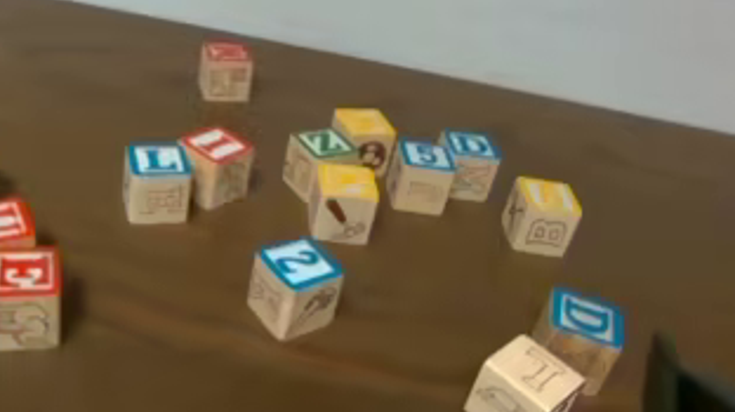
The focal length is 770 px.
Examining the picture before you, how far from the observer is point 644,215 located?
510 millimetres

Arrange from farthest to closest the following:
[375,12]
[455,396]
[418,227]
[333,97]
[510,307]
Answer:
[375,12], [333,97], [418,227], [510,307], [455,396]

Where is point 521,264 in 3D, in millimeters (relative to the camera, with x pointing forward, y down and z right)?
(434, 31, 81)

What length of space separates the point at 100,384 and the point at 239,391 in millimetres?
56

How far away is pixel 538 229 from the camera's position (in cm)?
43.7

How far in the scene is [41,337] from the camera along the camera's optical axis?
0.979 ft

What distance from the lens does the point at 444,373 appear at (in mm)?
351

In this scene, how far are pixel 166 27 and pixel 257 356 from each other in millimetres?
351

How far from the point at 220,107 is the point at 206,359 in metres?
0.225

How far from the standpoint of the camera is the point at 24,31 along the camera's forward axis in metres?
0.529

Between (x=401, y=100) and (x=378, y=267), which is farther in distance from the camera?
(x=401, y=100)

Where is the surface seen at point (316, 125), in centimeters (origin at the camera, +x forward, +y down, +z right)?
(51.0, -5.4, -3.5)

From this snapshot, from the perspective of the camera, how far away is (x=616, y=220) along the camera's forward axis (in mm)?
496

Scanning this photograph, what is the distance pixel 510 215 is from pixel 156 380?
23.0 centimetres

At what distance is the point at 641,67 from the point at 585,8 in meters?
0.067

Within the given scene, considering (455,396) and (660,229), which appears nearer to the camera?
(455,396)

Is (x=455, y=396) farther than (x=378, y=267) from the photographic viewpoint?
No

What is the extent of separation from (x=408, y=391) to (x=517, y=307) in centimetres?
9.2

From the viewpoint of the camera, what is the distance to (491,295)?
1.330 feet

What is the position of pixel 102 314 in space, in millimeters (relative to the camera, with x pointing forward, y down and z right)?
(327, 48, -117)

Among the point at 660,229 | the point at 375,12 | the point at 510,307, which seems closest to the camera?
the point at 510,307

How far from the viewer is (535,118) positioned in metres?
0.593

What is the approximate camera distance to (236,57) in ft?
1.639
